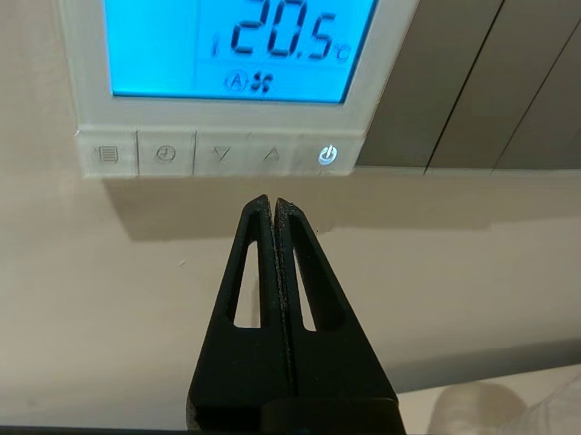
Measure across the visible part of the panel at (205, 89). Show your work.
Real size ≈ 8.4 cm
Edges: (72, 89), (384, 89)
Size in pixels = 384 − 72 = 312 px
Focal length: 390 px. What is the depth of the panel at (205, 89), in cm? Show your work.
Distance from the camera = focal length × real size / size in pixels = 390 × 8.4 / 312 = 10.5 cm
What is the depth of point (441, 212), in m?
0.181
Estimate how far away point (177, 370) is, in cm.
22.8
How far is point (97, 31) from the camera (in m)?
0.088
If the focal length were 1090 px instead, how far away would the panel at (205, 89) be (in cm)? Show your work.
Distance from the camera = focal length × real size / size in pixels = 1090 × 8.4 / 312 = 29.3 cm
